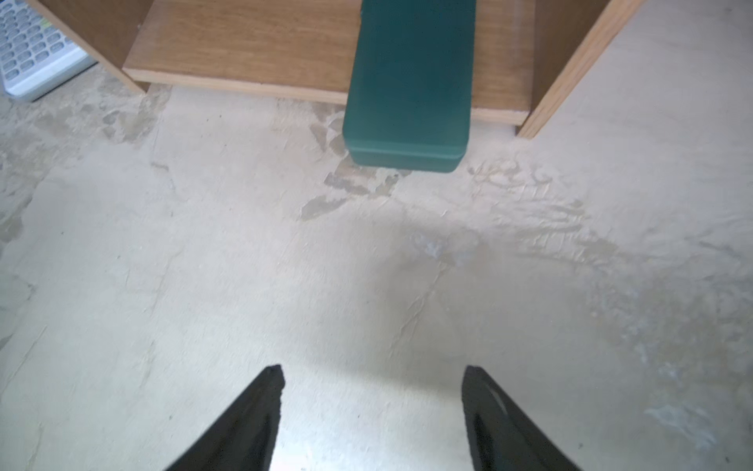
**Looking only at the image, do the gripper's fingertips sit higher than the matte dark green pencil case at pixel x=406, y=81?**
No.

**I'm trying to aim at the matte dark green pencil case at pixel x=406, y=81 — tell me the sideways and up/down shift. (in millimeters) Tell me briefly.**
Move 19 mm right and 94 mm up.

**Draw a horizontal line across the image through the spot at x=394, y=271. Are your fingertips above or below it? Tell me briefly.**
The fingertips appear below the spot at x=394, y=271 in the image.

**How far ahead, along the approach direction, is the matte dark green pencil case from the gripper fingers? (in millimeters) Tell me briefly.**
Roughly 114 mm ahead of the tips.

